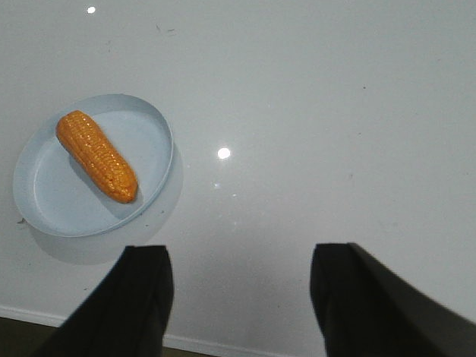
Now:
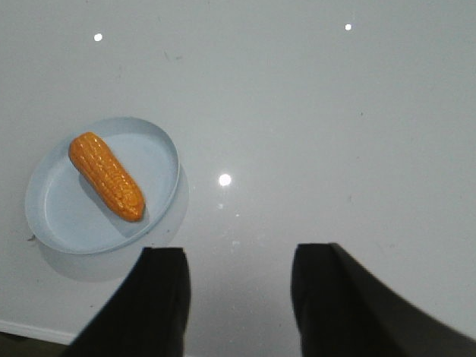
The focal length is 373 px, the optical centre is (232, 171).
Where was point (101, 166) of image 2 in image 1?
[90, 146]
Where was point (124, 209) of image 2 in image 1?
[116, 190]
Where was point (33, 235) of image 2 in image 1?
[22, 218]
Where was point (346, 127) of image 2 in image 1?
[347, 101]
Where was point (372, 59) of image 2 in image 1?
[375, 29]
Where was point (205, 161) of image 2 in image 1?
[200, 139]
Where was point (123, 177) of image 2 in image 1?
[113, 157]
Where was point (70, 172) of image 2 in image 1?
[60, 151]
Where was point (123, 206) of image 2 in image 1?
[114, 187]
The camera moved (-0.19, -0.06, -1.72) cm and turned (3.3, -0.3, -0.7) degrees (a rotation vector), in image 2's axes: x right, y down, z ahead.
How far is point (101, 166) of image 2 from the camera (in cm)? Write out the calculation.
Same point in image 1: (90, 146)
Lens distortion: small
Without the rotation = (90, 146) rotated by (-3.3, 0.3, 0.7) degrees = (93, 166)
Disparity in x = 93 - 101 = -8 px, too small to triangulate
Depth ≈ 41.8 cm
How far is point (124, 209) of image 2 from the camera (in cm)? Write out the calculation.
Same point in image 1: (116, 190)
Lens distortion: small
Without the rotation = (116, 190) rotated by (-3.3, 0.3, 0.7) degrees = (117, 210)
Disparity in x = 117 - 124 = -7 px, too small to triangulate
Depth ≈ 39.7 cm
